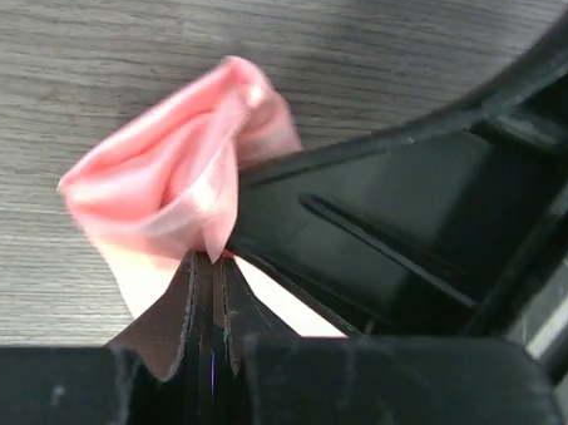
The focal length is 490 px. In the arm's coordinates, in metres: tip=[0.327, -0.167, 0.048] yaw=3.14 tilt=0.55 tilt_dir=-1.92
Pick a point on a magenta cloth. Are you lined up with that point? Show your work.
Magenta cloth: pixel (149, 194)
Spot straight below the gripper: (191, 222)
Offset right in the picture ≈ -0.017 m
Offset up in the picture ≈ 0.023 m
Picture right, in the arm's axes = (cos(yaw), sin(yaw)) = (cos(3.14), sin(3.14)) = (-1.000, 0.002)
Picture up, in the arm's axes = (-sin(yaw), cos(yaw)) = (-0.002, -1.000)
Move = offset right × picture right + offset up × picture up = -0.017 × (-1.000, 0.002) + 0.023 × (-0.002, -1.000) = (0.017, -0.023) m
Goal = tip + move = (0.327, -0.167) + (0.017, -0.023) = (0.344, -0.190) m
Length of the move = √(0.017² + (-0.023)²) = 0.029 m
Lined up (within 0.02 m)? 0.029 ≥ 0.02, so no
